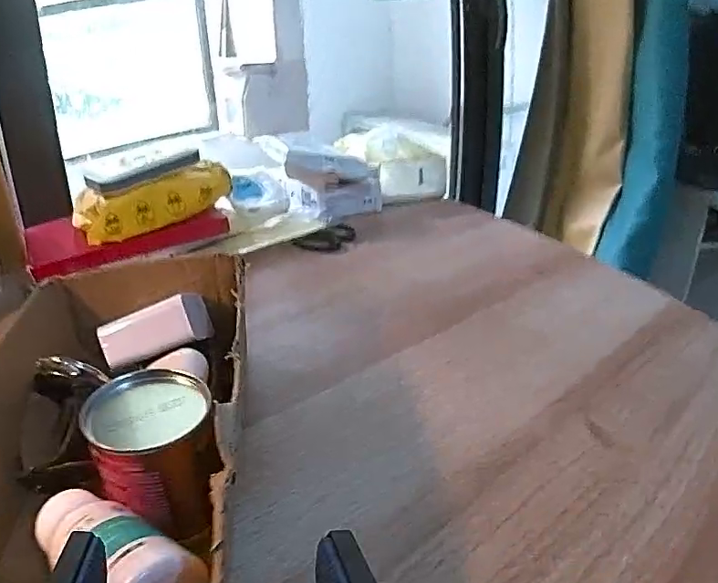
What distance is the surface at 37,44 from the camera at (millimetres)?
about 504 mm
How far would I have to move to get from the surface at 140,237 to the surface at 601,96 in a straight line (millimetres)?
about 872 mm
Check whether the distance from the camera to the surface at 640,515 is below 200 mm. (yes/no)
no
